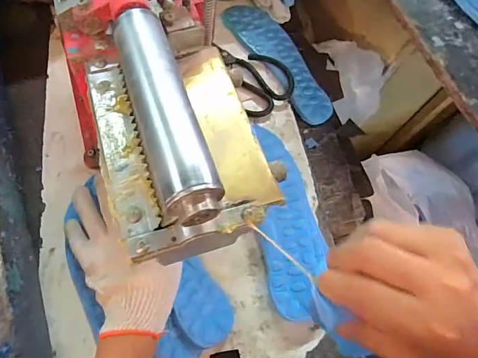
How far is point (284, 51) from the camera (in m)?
0.612
